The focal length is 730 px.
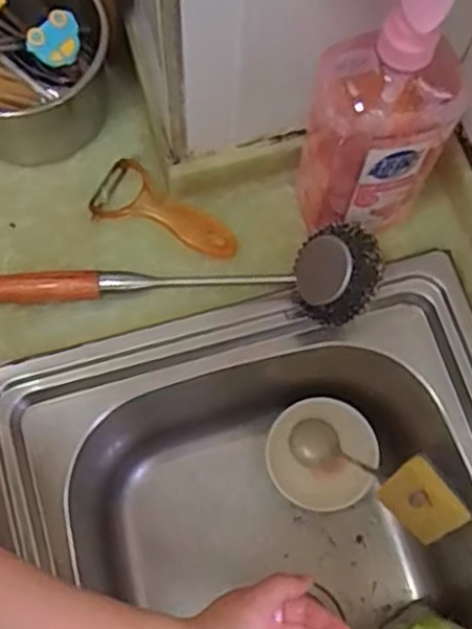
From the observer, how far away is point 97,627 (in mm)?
414

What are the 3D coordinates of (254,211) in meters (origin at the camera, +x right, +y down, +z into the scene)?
(0.017, -0.092, 0.663)

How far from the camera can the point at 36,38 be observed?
612 mm

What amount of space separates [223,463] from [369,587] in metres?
0.203

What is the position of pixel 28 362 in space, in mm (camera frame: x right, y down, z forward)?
(-170, 40, 599)

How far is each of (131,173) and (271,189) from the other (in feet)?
0.415

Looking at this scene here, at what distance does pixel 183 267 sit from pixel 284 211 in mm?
105

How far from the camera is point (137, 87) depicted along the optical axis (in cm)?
70.5

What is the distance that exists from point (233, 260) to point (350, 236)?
10.8cm

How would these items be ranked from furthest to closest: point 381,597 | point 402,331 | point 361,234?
point 381,597, point 402,331, point 361,234

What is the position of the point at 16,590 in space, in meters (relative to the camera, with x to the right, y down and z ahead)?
(-0.122, 0.153, 0.393)

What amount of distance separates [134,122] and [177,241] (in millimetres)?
135

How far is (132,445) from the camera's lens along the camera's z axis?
75.5cm

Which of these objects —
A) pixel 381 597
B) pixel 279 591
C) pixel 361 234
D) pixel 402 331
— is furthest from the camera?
pixel 381 597

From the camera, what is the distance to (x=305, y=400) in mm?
747

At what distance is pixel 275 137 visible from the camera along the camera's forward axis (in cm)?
63.0

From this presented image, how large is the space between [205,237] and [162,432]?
0.782ft

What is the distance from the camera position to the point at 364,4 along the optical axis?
1.771 feet

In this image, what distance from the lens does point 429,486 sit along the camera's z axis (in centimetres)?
62.4

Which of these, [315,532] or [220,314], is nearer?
[220,314]

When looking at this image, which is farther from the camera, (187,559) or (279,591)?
(187,559)

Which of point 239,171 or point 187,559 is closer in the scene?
point 239,171

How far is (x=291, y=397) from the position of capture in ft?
2.503
